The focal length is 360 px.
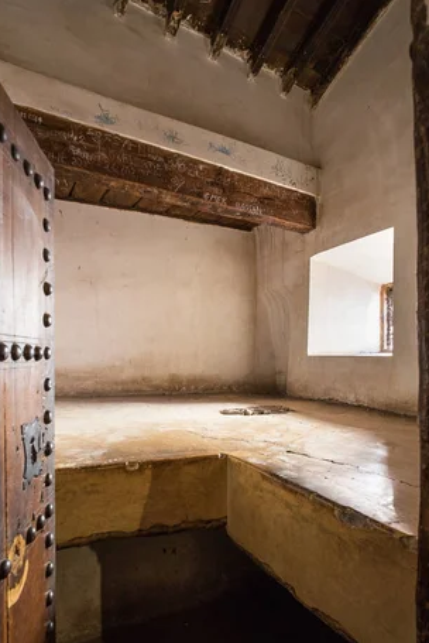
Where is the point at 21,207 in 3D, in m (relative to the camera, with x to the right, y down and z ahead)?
(-0.58, -0.33, 1.07)

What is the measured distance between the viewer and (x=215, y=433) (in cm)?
234

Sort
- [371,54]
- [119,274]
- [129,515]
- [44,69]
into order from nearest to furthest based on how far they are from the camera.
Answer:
[129,515], [44,69], [371,54], [119,274]

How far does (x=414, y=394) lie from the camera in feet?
10.1

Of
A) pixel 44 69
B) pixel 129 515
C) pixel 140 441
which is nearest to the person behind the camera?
pixel 129 515

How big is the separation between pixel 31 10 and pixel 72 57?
423 millimetres

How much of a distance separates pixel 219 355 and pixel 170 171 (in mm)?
2541

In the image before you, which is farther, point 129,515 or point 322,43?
point 322,43

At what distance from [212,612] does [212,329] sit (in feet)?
10.8

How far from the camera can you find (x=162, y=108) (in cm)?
355

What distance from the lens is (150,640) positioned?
93.7 inches

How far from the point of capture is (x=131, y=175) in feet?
10.7

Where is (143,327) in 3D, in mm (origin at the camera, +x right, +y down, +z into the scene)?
(-967, 99, 4731)

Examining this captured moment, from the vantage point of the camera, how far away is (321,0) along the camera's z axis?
3.66 m

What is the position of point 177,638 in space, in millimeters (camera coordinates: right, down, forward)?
(-281, 2374, 2424)

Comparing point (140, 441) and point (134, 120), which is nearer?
point (140, 441)

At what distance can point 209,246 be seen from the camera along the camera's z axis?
207 inches

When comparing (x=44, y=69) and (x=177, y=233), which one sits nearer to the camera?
(x=44, y=69)

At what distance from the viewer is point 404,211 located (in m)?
3.32

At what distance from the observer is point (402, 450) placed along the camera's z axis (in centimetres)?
204

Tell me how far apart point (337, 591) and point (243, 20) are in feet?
15.2

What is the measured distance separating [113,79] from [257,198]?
172 centimetres

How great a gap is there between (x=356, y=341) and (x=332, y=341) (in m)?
0.33
